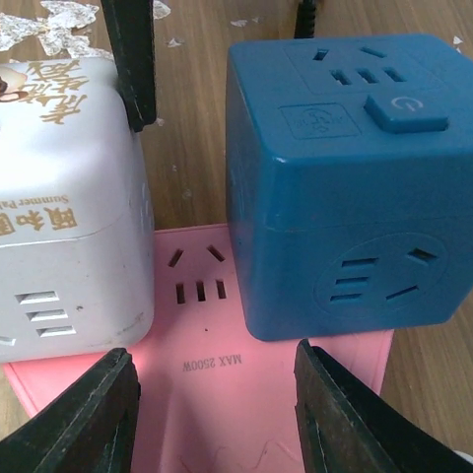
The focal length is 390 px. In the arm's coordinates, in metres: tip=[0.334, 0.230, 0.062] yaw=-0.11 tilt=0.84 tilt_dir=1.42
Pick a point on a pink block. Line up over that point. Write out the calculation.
Pink block: at (217, 404)
Going straight down, the gripper lands at: (217, 370)
Gap right in the picture ≈ 0.000 m
Gap up in the picture ≈ -0.007 m
Picture right, in the arm's axes = (cos(yaw), sin(yaw)) = (cos(-0.11), sin(-0.11)) = (0.994, -0.110)
Picture up, in the arm's axes = (-sin(yaw), cos(yaw)) = (0.110, 0.994)
Move = gap right × picture right + gap up × picture up = 0.000 × (0.994, -0.110) + (-0.007) × (0.110, 0.994) = (-0.001, -0.007) m
Target = tip + move = (0.334, 0.230) + (-0.001, -0.007) = (0.333, 0.223) m
Distance to move = √((-0.001)² + (-0.007)²) = 0.007 m
Already lined up (within 0.02 m)? 0.007 < 0.02, so yes
